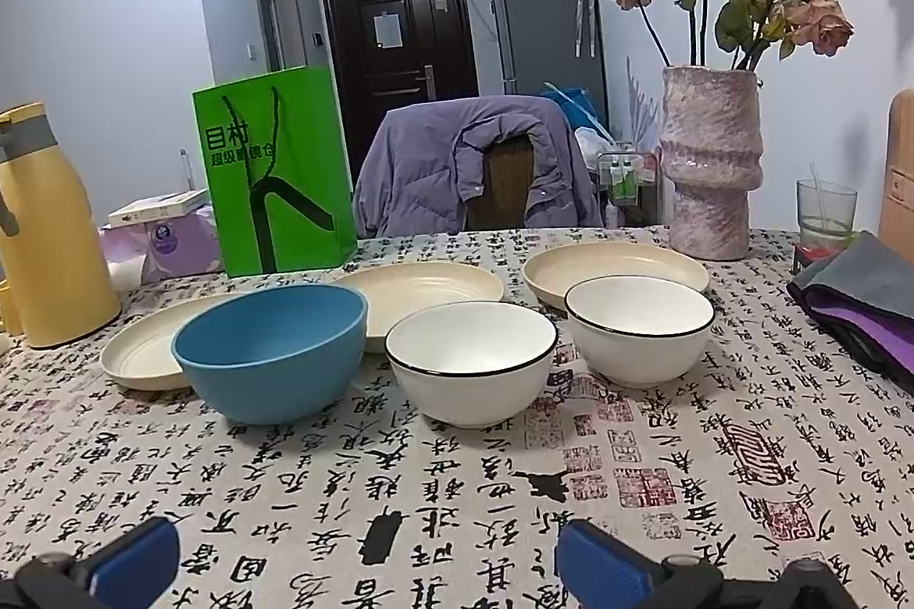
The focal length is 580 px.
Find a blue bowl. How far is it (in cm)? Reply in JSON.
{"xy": [249, 342], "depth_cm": 48.4}
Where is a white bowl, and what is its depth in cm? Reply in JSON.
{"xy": [453, 353], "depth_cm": 42.4}
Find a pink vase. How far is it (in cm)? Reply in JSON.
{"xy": [709, 141], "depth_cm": 54.5}
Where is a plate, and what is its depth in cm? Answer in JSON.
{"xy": [397, 290], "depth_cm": 62.6}
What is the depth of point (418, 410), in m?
0.42
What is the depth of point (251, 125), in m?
0.69
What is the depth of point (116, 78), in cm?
264.8
